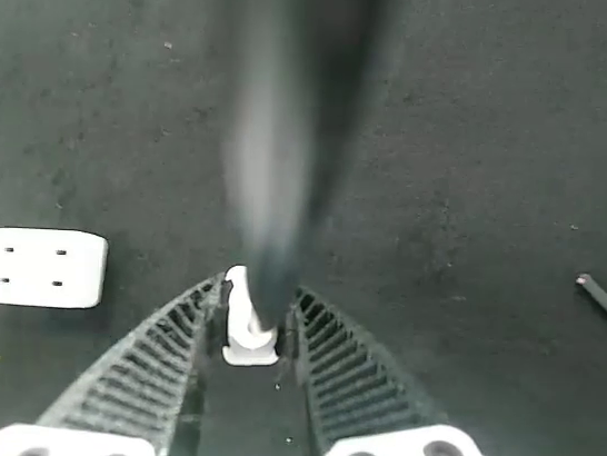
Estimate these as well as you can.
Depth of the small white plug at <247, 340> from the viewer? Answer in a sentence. Seen from the camera, the small white plug at <247, 340> lies at a depth of 122 mm.
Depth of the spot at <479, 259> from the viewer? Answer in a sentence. Seen from the camera, the spot at <479, 259> lies at a depth of 200 mm.
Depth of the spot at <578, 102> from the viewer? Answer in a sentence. Seen from the camera, the spot at <578, 102> lies at a depth of 202 mm.
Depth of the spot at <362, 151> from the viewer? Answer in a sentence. Seen from the camera, the spot at <362, 151> lies at a depth of 204 mm.
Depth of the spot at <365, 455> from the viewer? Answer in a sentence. Seen from the camera, the spot at <365, 455> lies at a depth of 77 mm.
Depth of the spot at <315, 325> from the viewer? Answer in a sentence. Seen from the camera, the spot at <315, 325> lies at a depth of 108 mm.
